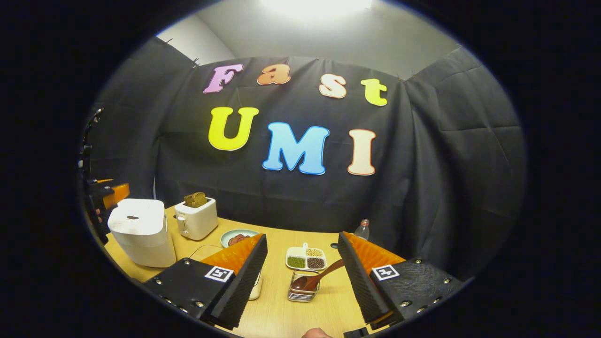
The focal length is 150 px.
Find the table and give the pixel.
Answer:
[281, 310]

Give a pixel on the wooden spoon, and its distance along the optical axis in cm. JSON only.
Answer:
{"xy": [315, 278], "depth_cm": 28.5}

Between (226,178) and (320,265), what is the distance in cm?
73.7

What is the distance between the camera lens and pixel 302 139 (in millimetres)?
832

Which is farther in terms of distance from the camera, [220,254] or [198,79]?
[198,79]

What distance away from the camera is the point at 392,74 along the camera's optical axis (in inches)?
33.44

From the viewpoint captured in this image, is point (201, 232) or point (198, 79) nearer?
point (201, 232)

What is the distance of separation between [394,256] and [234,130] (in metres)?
0.961

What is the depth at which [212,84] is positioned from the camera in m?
0.800

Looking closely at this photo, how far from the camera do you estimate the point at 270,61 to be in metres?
0.811

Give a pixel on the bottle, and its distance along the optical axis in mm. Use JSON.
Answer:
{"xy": [361, 230], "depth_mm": 480}

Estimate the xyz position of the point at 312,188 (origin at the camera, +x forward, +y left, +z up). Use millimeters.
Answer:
(837, -62, -108)

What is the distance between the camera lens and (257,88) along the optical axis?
0.820 meters

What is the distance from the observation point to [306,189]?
83.7 centimetres

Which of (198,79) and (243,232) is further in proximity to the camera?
(198,79)

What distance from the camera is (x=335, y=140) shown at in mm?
836

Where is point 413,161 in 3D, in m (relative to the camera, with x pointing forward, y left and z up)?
(0.740, -0.689, 0.072)

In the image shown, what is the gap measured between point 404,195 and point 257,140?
940 mm

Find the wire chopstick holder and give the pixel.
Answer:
(303,292)

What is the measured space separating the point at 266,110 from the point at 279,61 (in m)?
0.502

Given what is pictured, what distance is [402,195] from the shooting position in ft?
2.413
